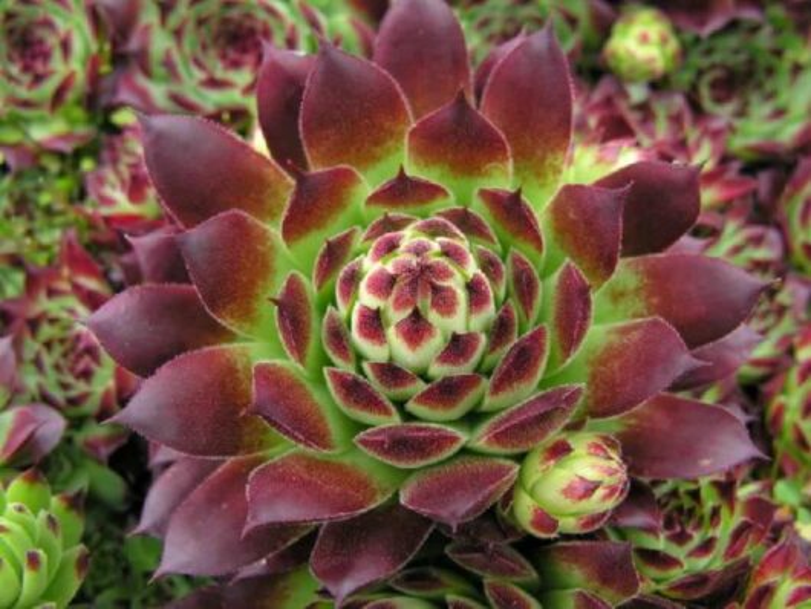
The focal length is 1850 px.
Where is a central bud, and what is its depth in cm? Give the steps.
Pixel: (421, 299)
Edge pixels: (340, 276), (493, 319)
Size in pixels = √((493 − 340)² + (319 − 276)²) = 159 px
Actual size ≈ 2.0 cm
Distance = focal length × actual size ÷ size in pixels = 1850 × 2.0 ÷ 159 = 23.3 cm
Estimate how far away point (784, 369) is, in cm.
29.2
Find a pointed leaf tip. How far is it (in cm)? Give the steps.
Pixel: (210, 170)
Edge pixels: (144, 141), (283, 204)
Size in pixels = √((283 − 144)² + (204 − 141)²) = 153 px
Actual size ≈ 2.0 cm
Distance = focal length × actual size ÷ size in pixels = 1850 × 2.0 ÷ 153 = 24.2 cm
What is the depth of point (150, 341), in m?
0.241
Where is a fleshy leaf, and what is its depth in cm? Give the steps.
Pixel: (533, 112)
Edge pixels: (530, 35), (539, 208)
Size in pixels = √((539 − 530)² + (208 − 35)²) = 173 px
Actual size ≈ 2.3 cm
Distance = focal length × actual size ÷ size in pixels = 1850 × 2.3 ÷ 173 = 24.6 cm
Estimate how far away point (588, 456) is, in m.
0.229
